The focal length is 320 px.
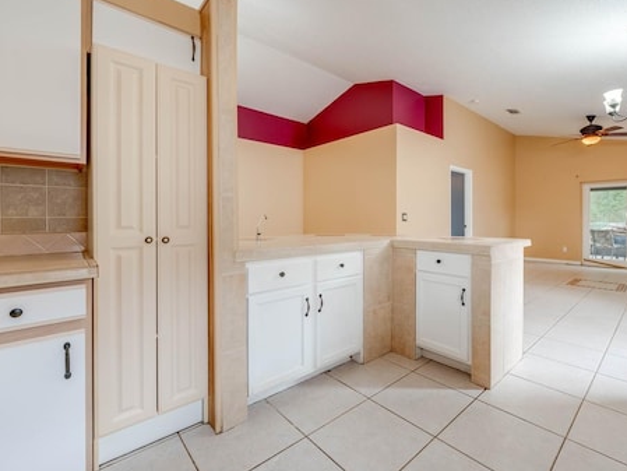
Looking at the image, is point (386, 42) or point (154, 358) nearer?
point (154, 358)

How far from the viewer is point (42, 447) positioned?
1.40 meters

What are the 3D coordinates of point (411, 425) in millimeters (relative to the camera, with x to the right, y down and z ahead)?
(572, 1060, 1759)

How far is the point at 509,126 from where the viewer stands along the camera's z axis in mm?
6107

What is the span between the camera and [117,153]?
163 cm

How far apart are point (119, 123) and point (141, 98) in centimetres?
17

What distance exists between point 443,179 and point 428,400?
334 centimetres

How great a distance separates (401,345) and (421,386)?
0.50 meters

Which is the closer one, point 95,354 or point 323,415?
point 95,354

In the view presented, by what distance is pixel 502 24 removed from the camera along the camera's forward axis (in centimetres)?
244

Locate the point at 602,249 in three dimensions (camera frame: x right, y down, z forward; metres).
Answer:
(6.60, 0.31, 6.28)

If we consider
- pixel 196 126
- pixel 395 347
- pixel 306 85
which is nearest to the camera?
pixel 196 126

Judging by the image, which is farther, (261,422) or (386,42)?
(386,42)

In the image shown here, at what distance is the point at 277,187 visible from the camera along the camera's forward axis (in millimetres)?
4839

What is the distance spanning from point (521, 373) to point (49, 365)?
8.93ft

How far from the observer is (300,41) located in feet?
10.5

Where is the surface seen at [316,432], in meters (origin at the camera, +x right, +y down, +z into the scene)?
(0.04, 1.06, 1.78)

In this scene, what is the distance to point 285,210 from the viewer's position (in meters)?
4.93

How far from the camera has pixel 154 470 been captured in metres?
1.63

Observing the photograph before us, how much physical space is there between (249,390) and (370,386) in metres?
0.81

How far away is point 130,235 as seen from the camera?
1.66 m

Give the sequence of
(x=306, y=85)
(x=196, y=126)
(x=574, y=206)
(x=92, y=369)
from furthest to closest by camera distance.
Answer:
(x=574, y=206)
(x=306, y=85)
(x=196, y=126)
(x=92, y=369)

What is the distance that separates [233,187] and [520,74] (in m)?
3.71
